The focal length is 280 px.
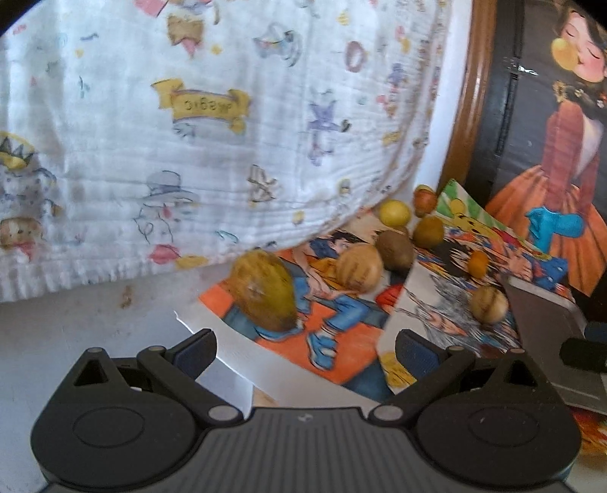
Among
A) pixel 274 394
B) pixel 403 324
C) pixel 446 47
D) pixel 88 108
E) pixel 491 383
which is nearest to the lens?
pixel 491 383

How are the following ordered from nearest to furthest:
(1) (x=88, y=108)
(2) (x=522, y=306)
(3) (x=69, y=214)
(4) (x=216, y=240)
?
1. (1) (x=88, y=108)
2. (3) (x=69, y=214)
3. (4) (x=216, y=240)
4. (2) (x=522, y=306)

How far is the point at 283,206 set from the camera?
244 mm

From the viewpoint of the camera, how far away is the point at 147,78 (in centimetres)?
10.6

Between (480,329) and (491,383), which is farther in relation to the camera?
(480,329)

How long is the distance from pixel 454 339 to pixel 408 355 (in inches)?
6.75

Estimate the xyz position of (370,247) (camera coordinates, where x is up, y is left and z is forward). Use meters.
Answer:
(0.017, -0.069, 0.292)

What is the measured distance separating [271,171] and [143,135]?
0.360ft

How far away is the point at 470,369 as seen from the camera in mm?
79

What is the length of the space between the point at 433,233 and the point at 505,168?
64.1 centimetres

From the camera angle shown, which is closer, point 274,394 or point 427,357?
point 427,357

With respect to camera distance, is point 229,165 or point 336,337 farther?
point 336,337

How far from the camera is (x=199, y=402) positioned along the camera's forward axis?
0.062 metres

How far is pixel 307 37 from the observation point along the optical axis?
6.71 inches

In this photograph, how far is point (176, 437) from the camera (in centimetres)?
4.7

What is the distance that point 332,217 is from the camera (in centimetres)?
32.7

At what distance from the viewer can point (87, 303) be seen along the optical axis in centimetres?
15.3

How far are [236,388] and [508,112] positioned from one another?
1084 millimetres

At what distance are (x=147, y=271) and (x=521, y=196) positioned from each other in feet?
3.517

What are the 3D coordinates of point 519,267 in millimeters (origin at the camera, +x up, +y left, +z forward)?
(-10, -443, 461)

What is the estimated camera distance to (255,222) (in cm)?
23.0

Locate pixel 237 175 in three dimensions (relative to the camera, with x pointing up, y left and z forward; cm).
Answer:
(6.3, 4.9, 19.2)

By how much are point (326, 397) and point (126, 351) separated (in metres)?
0.166
